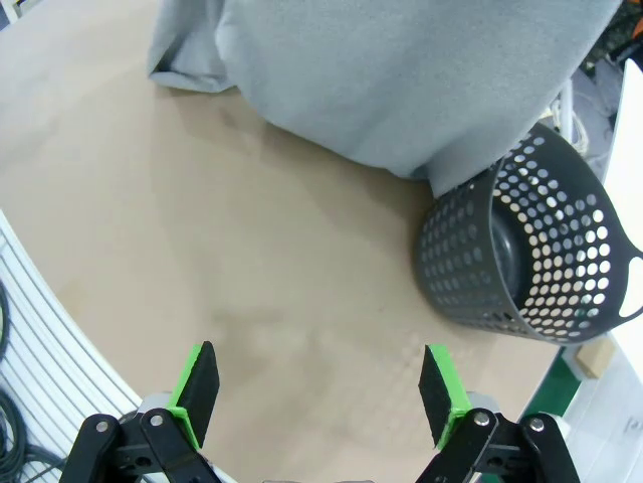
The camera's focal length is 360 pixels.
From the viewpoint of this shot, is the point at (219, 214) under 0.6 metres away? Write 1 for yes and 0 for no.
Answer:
1
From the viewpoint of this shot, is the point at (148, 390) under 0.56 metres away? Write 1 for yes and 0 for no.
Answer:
1
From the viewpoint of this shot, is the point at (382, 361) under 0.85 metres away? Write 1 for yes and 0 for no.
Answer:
1
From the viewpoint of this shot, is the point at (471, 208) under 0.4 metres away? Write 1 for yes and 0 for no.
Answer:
1
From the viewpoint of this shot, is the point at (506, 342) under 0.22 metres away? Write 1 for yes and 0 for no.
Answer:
0
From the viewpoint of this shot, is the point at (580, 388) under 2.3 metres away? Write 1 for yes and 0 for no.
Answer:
1
